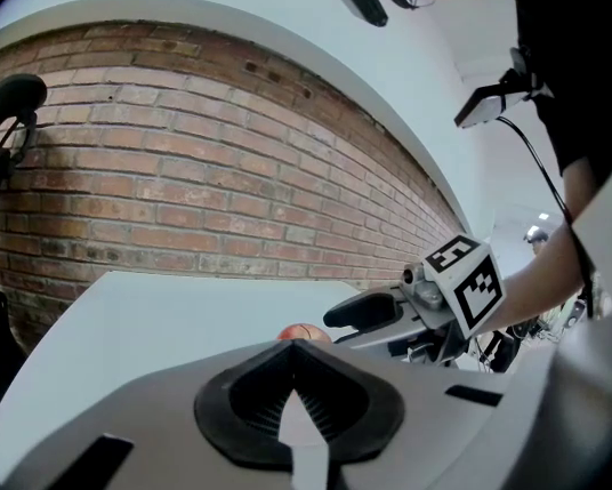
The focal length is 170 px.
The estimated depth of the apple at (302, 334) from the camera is 19cm.
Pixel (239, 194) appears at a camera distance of 44cm.
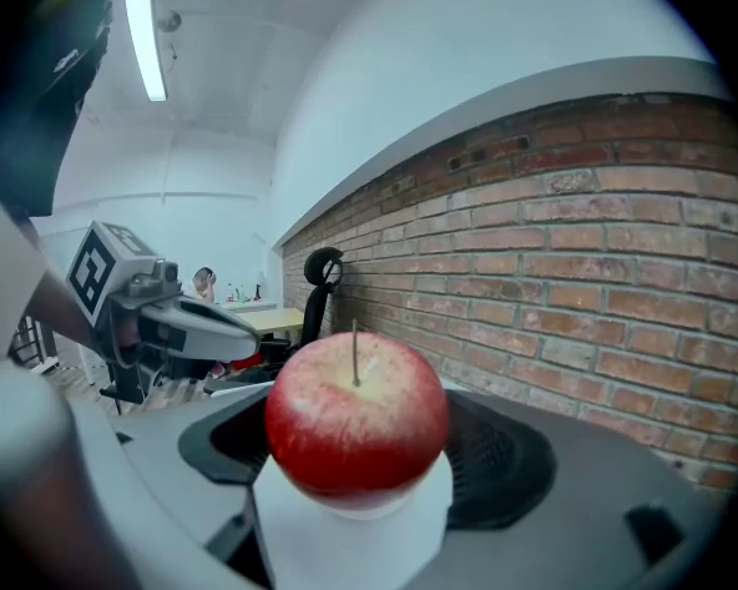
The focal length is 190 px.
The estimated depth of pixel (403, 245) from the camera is 64cm.
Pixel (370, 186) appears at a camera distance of 76cm.
